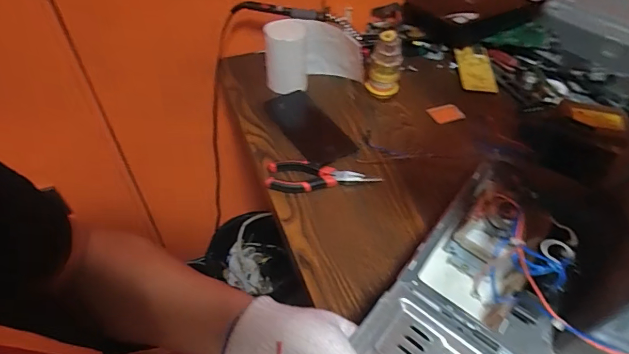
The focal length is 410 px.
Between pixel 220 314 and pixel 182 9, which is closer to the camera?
pixel 220 314

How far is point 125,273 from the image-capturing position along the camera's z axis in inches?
15.63

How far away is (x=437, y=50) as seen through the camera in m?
0.792

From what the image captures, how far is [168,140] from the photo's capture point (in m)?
0.958

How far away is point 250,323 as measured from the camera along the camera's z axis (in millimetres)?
350

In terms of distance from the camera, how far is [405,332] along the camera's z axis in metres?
0.379

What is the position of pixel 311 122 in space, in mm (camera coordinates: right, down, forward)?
(-5, -87, 644)

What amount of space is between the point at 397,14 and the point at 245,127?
0.415 meters

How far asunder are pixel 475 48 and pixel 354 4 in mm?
246

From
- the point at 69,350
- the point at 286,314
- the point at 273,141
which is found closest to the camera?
the point at 69,350

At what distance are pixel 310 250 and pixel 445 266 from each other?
0.529 ft

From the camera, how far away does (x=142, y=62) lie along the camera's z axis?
79.7 cm

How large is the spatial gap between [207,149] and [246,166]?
0.109m

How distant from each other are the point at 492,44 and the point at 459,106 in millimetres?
173

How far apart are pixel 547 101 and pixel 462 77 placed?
0.150 m

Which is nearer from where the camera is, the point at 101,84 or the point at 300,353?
the point at 300,353

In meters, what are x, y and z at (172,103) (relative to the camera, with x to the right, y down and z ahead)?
(-0.313, -0.161, 0.894)

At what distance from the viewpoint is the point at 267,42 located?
26.31 inches

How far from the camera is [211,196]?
107.7 cm

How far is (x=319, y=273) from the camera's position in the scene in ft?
1.609

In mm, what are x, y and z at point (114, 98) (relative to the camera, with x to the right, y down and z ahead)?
(-430, -169, 876)

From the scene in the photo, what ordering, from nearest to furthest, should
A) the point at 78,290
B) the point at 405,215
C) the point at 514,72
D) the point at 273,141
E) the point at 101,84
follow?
the point at 78,290 → the point at 405,215 → the point at 273,141 → the point at 514,72 → the point at 101,84
